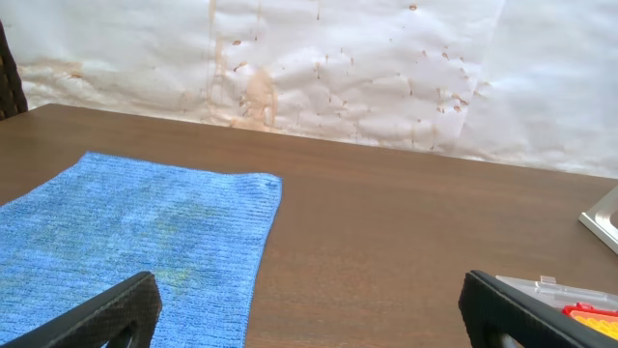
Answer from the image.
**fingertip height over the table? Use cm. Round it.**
About 17 cm

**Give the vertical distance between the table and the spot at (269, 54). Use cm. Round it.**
About 14 cm

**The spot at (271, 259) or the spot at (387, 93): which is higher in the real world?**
The spot at (387, 93)

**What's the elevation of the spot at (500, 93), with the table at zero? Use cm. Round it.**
About 13 cm

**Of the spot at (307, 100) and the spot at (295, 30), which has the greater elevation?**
The spot at (295, 30)

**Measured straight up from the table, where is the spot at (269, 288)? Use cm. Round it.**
About 0 cm

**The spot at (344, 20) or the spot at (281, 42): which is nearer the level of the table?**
The spot at (281, 42)

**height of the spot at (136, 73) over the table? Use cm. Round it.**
About 8 cm

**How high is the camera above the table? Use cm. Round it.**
About 25 cm

